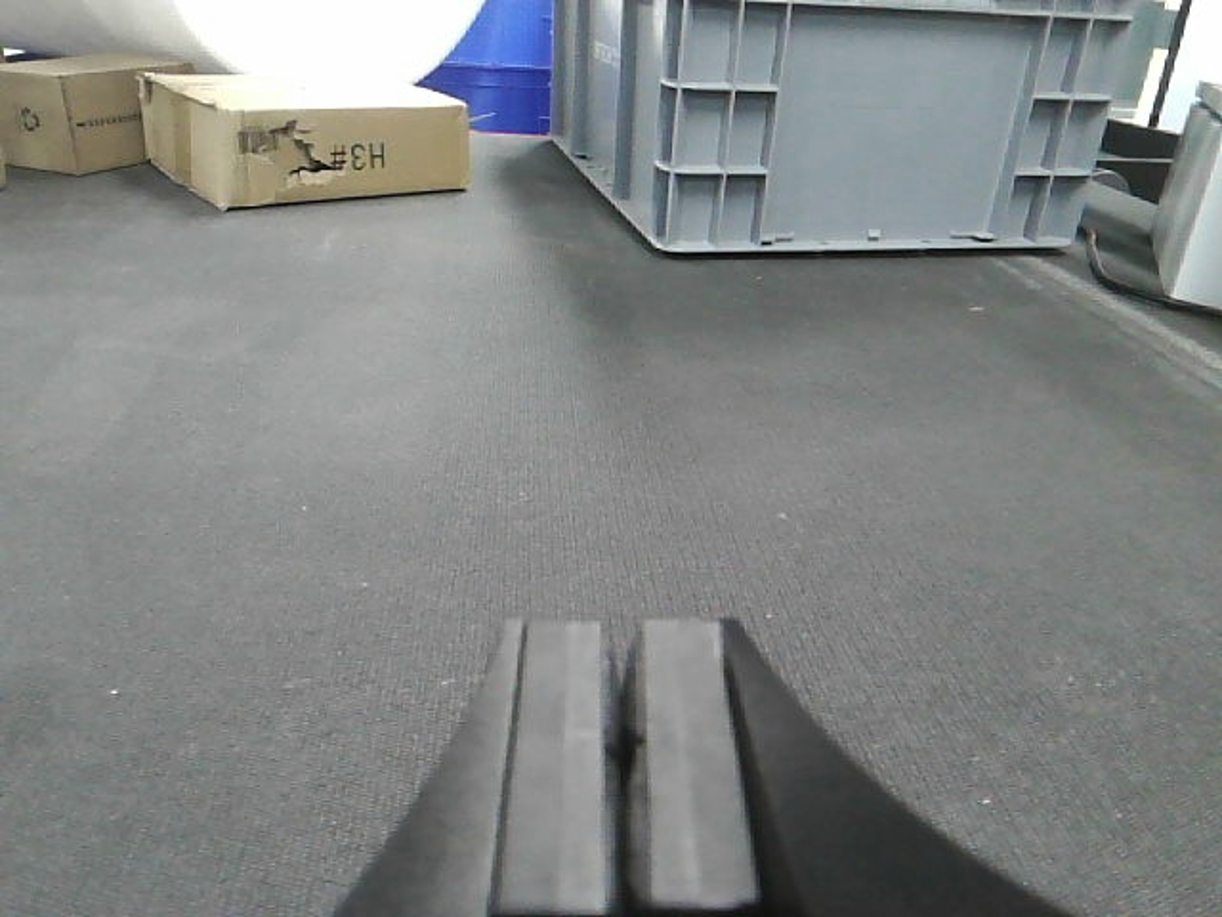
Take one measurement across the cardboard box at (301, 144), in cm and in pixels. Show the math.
Physical size ≈ 33.7 cm
Endpoints: (146, 141), (469, 148)
Size in the image = √((469 − 146)² + (148 − 141)²) = 323 px
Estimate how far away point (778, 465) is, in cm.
48.8
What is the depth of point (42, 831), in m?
0.264
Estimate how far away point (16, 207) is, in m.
0.836
